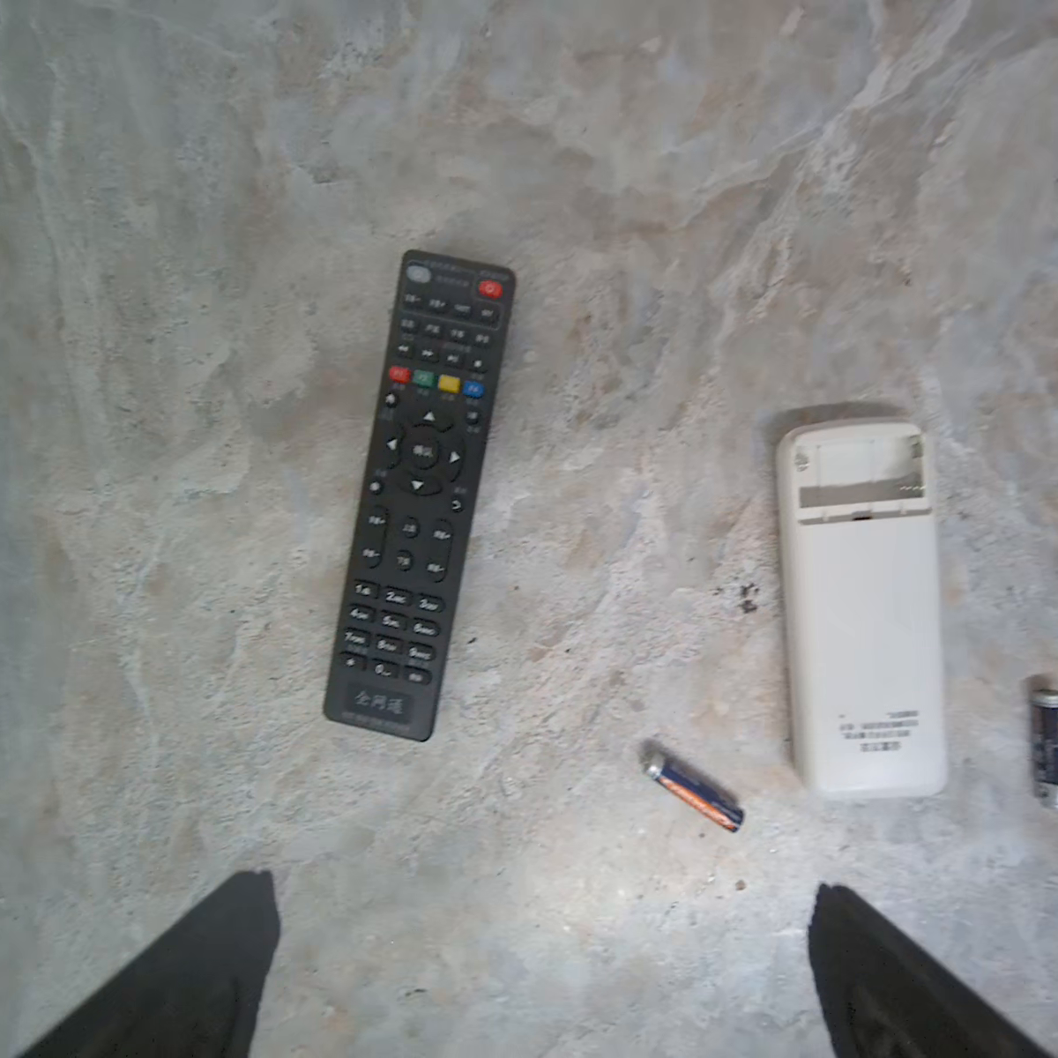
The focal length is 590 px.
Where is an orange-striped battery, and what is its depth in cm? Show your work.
Location: (694, 791)
Opposite edges: (648, 759), (741, 823)
Size in the image = √((741 - 648)² + (823 - 759)²) = 113 px
Actual size ≈ 4.3 cm
Depth = focal length · actual size / size in the image = 590 · 4.3 / 113 = 22.5 cm
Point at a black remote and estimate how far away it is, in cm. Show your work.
Location: (420, 495)
Opposite edges: (362, 486), (475, 506)
Size in the image = √((475 - 362)² + (506 - 486)²) = 115 px
Actual size ≈ 4.4 cm
Depth = focal length · actual size / size in the image = 590 · 4.4 / 115 = 22.6 cm
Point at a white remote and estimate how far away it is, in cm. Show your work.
Location: (861, 632)
Opposite edges: (784, 612), (940, 604)
Size in the image = √((940 - 784)² + (612 - 604)²) = 156 px
Actual size ≈ 5.6 cm
Depth = focal length · actual size / size in the image = 590 · 5.6 / 156 = 21.2 cm
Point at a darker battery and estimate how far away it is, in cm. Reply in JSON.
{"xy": [1051, 751], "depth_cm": 22.8}
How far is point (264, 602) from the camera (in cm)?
25.5
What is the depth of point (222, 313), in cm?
25.1
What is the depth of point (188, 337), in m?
0.253
